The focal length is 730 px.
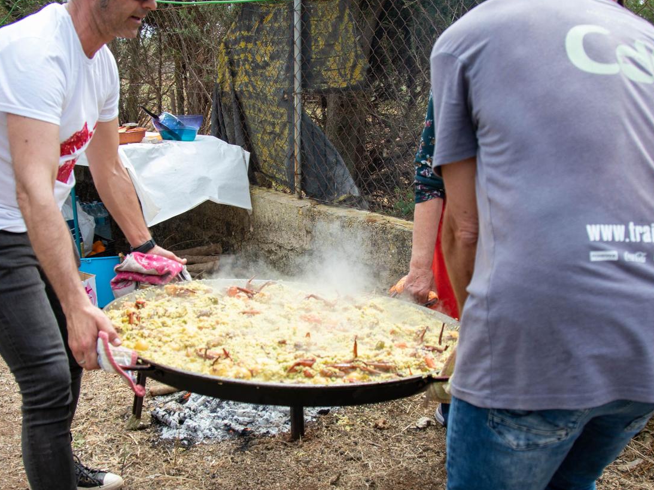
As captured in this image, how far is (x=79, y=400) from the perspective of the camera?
14.7ft

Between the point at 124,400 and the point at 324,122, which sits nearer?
the point at 124,400

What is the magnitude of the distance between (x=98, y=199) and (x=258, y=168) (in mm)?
1883

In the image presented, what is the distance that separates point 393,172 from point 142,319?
3.27 meters

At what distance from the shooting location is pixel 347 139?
20.5 ft

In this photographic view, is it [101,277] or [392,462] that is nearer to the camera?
[392,462]

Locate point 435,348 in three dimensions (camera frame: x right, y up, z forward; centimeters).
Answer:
(43, -41, 291)

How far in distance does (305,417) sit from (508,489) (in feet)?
8.16

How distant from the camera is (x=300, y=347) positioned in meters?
3.01

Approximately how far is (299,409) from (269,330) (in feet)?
1.50

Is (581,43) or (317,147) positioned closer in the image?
(581,43)

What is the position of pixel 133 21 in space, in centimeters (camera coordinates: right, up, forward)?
(-70, 80, 263)

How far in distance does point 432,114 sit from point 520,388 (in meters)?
1.17

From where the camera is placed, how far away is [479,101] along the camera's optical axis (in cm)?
180

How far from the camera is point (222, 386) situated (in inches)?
91.3

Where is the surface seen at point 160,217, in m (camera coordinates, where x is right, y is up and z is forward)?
(-1.40, 0.23, 6.10)

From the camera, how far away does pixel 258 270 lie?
21.2 ft

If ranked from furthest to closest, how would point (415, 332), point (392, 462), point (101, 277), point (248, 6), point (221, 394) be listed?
point (248, 6), point (101, 277), point (392, 462), point (415, 332), point (221, 394)

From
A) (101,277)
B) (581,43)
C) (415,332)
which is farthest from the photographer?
(101,277)

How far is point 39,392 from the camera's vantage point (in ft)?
8.06

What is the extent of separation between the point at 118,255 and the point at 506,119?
4662mm

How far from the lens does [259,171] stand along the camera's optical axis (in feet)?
22.5

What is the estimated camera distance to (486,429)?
1796mm
